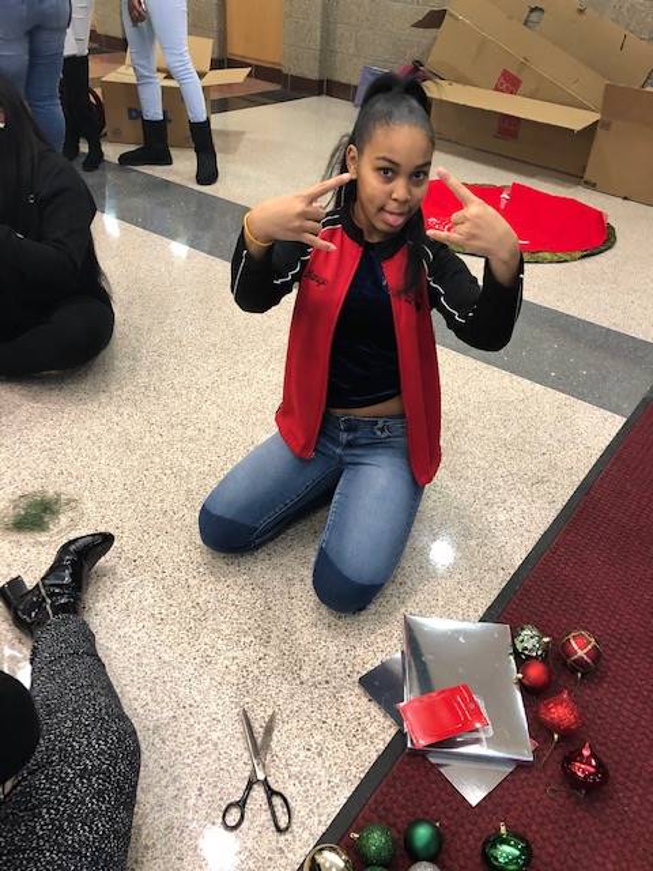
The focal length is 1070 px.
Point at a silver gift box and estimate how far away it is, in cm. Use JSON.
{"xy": [484, 679], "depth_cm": 207.4}
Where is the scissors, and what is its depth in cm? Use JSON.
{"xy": [255, 777], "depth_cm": 190.2}
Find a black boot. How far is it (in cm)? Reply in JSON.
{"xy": [80, 113], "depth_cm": 439.2}
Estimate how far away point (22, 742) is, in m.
1.58
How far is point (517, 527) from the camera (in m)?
2.48
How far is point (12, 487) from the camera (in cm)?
248.0
